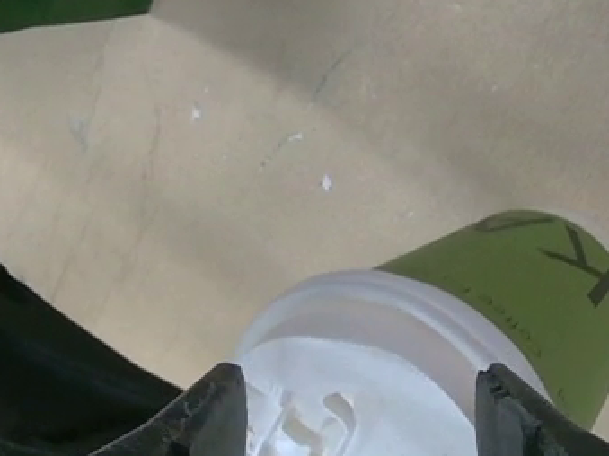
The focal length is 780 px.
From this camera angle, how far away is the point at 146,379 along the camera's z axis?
0.195 m

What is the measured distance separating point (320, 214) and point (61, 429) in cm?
15.2

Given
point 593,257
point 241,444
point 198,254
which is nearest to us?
point 241,444

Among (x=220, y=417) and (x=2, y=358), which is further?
(x=2, y=358)

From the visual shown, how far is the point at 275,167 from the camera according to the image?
323 mm

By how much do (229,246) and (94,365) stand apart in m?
0.173

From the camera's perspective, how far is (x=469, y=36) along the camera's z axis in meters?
0.252

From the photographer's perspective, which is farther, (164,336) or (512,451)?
(164,336)

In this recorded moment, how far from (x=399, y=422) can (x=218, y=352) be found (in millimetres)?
236

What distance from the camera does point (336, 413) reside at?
16.9cm

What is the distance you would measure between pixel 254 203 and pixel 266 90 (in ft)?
0.164

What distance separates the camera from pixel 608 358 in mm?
210

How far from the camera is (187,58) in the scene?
33.5cm

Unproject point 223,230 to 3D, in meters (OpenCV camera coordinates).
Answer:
(-0.035, 0.002, 0.355)

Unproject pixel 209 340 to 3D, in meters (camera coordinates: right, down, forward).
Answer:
(-0.046, 0.056, 0.387)

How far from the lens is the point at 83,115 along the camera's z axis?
0.391 m

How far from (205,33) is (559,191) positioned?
15.8cm

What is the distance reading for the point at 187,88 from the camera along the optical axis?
34.1 centimetres

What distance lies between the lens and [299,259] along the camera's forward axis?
331 millimetres

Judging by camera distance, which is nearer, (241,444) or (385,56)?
(241,444)

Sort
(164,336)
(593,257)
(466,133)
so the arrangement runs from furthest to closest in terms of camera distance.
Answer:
(164,336), (466,133), (593,257)

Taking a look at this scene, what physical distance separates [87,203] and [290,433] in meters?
0.266

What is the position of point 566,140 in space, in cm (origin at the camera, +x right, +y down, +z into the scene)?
(8.2, -2.7, 24.2)
